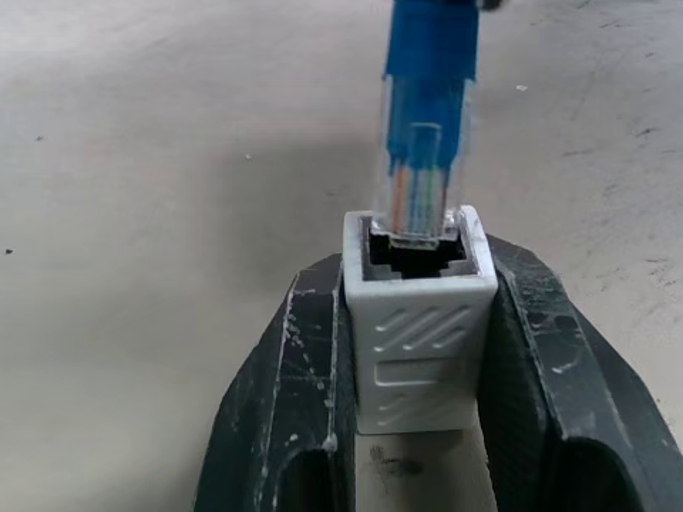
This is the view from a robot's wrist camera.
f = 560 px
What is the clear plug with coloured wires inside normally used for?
connecting network cables
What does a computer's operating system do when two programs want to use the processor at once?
It schedules them so that they share the processor's time or run on different cores.
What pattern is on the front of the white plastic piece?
raised diagonal ridges
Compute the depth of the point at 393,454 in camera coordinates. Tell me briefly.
It's roughly 92 mm from the lens.
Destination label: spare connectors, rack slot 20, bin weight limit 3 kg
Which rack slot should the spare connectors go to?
The spare connectors should go to rack slot 20.
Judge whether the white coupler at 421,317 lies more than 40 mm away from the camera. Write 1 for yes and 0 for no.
1
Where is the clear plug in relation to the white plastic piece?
The clear plug is at the opening on top of the white plastic piece.
